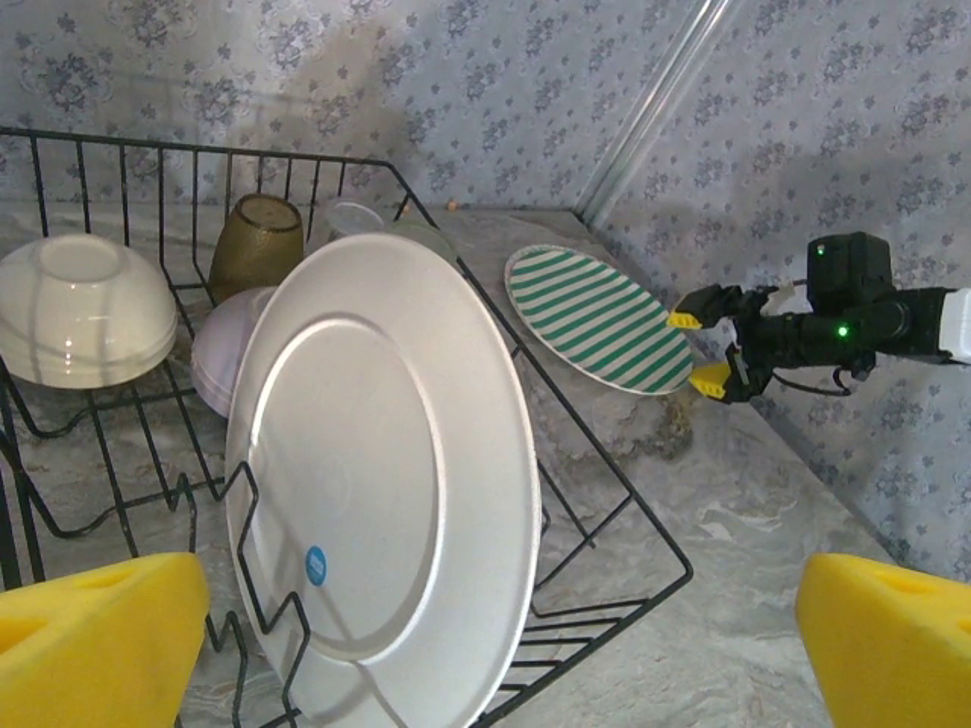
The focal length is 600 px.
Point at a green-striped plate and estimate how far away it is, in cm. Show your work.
Pixel: (584, 310)
Edge pixels: (508, 260), (686, 379)
Span in pixels = √((686 - 508)² + (379 - 260)²) = 214 px
True span ≈ 26.7 cm
Distance = focal length × true span / span in pixels = 600 × 26.7 / 214 = 74.9 cm
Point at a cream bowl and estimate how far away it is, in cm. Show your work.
Pixel: (85, 307)
Edge pixels: (88, 235), (88, 387)
Span in pixels = 387 - 235 = 152 px
True span ≈ 9.9 cm
Distance = focal length × true span / span in pixels = 600 × 9.9 / 152 = 39.1 cm
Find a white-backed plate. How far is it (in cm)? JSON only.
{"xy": [380, 420], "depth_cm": 27.5}
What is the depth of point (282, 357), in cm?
33.1
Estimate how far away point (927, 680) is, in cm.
6.7
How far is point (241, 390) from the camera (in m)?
0.364
